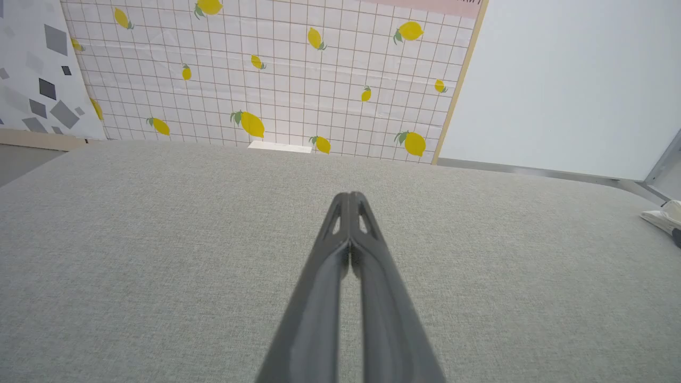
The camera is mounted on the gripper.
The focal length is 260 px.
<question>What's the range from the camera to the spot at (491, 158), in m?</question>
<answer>around 1.119 m</answer>
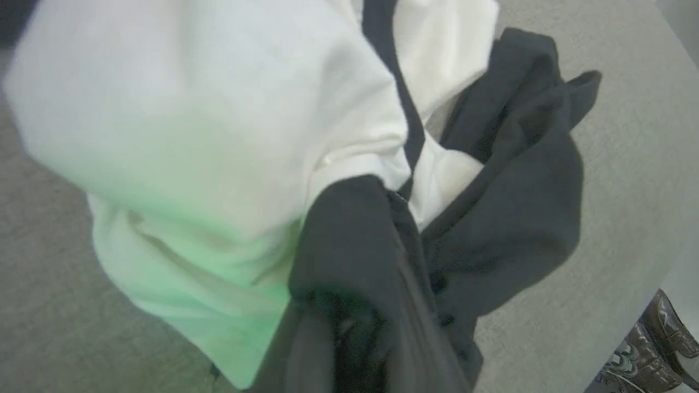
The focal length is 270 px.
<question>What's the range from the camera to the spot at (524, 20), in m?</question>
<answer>around 0.222 m</answer>
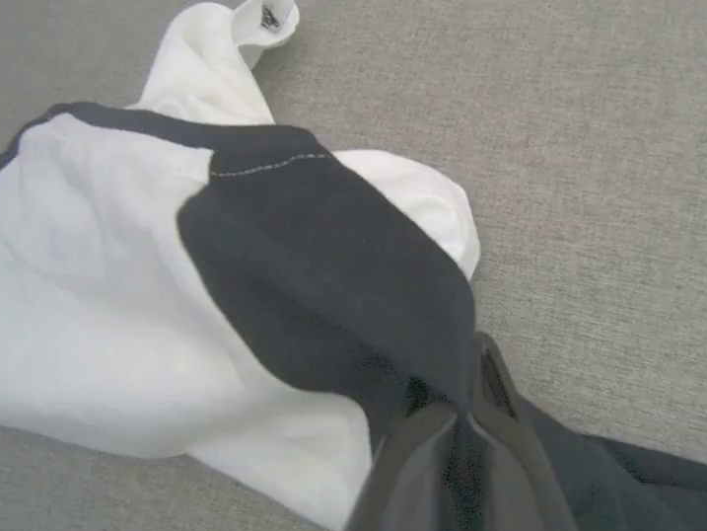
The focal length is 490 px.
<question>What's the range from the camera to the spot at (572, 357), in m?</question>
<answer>around 0.152 m</answer>
